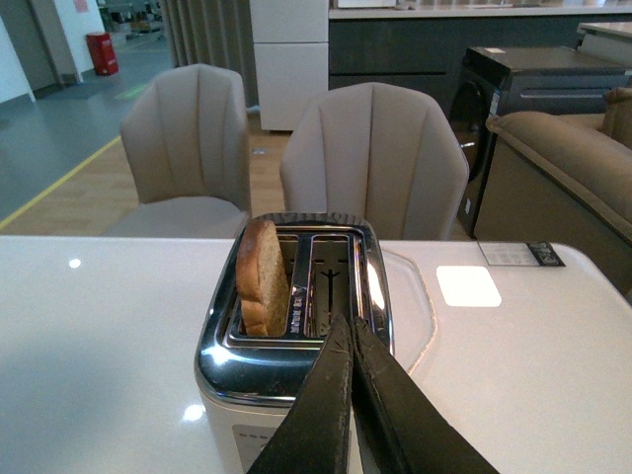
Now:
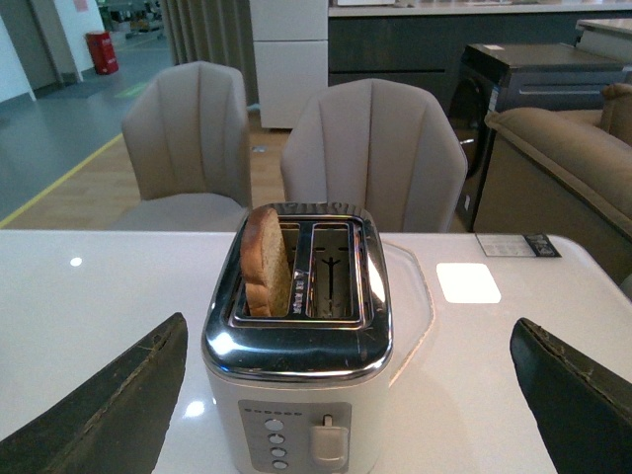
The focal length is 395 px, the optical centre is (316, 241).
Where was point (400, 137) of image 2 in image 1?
[401, 142]
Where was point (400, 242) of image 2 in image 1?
[401, 250]
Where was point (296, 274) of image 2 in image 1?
[294, 289]
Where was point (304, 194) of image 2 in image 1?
[304, 198]
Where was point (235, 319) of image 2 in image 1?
[230, 338]
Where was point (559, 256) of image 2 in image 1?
[563, 265]
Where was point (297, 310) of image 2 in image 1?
[295, 329]
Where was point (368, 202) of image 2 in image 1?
[369, 208]
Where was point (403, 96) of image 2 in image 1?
[404, 100]
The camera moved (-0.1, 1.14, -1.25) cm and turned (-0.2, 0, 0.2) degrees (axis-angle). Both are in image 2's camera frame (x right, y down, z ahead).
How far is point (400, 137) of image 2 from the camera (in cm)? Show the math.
Same point in image 1: (401, 142)
Lens distortion: small
With the camera's turn undone = (401, 142) rotated by (0.2, 0, -0.2) degrees = (401, 140)
Disparity in y = 140 − 137 = 3 px, too small to triangulate
Depth by eye ≈ 107.1 cm
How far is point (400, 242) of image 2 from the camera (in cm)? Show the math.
Same point in image 1: (401, 250)
Lens distortion: small
With the camera's turn undone = (401, 250) rotated by (0.2, 0, -0.2) degrees = (401, 248)
Disparity in y = 248 − 242 = 6 px, too small to triangulate
Depth by eye ≈ 73.7 cm
